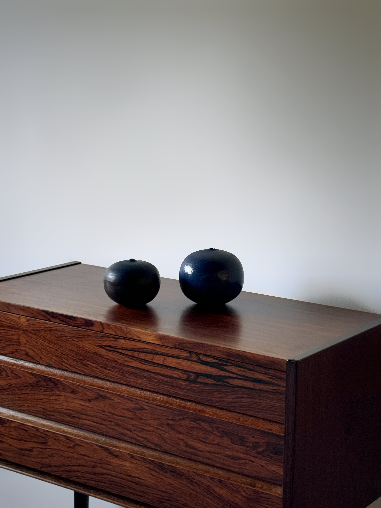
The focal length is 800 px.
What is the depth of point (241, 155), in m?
1.759
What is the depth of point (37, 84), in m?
2.037
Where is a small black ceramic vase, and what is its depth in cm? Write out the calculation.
Position in the image: (211, 277)
Edges: (179, 277), (243, 277)
Apparent size = 243 - 179 = 64 px
Actual size ≈ 12.5 cm
Distance from the camera = focal length × actual size / apparent size = 800 × 12.5 / 64 = 156.2 cm
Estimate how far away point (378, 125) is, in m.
1.599
